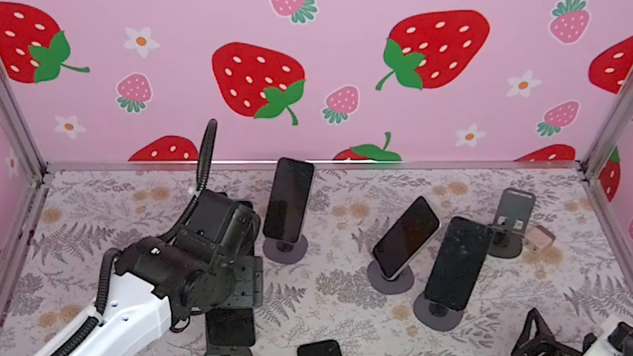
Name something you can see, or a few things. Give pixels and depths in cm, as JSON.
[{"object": "black phone on right stand", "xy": [459, 259], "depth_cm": 93.8}, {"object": "black phone", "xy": [286, 207], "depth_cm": 113.3}, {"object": "grey back centre stand", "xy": [282, 251], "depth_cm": 110.1}, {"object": "grey round right phone stand", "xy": [443, 318], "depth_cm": 100.3}, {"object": "grey centre phone stand", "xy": [387, 287], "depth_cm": 103.9}]
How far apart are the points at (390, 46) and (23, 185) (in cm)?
81.1
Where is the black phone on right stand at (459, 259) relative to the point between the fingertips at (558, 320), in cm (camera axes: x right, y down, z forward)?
-11.3, -8.1, 10.0
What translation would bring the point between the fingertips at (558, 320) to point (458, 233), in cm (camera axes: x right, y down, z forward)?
-11.5, -12.3, 9.5
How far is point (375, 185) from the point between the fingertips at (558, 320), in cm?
47.6
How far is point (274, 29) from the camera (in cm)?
102.9
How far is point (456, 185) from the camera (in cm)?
121.0
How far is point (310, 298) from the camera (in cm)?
103.8
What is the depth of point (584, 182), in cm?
123.4
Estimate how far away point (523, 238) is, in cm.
108.3
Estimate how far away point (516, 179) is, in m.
1.215
